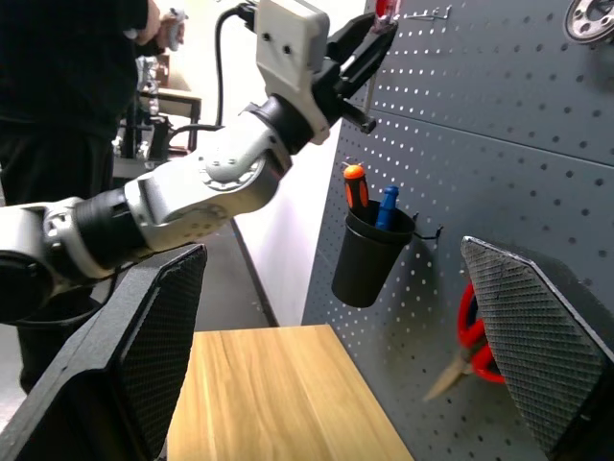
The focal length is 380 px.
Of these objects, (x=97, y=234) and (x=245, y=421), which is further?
(x=245, y=421)

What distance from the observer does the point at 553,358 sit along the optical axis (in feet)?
0.229

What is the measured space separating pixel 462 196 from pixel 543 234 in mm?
101

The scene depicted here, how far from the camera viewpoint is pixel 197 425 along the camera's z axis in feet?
1.554

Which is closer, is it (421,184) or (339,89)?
(339,89)

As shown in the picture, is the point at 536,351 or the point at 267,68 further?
the point at 267,68

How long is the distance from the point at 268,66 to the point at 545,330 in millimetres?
246

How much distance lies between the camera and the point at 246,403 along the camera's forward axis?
518mm

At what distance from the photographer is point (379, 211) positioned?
464 millimetres

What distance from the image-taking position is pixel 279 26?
238 millimetres

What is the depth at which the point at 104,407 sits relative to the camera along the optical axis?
6.1 cm

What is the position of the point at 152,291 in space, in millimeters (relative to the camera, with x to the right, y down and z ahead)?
(-28, 11, 72)

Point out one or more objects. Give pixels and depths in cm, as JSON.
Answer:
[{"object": "black cup", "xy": [369, 259], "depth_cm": 43.6}]

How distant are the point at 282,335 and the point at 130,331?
63.0 cm

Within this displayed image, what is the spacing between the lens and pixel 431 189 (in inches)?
17.98

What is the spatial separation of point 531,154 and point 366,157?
0.938 feet

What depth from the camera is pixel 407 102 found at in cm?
49.9

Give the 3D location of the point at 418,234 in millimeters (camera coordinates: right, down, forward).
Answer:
(150, 4, 478)
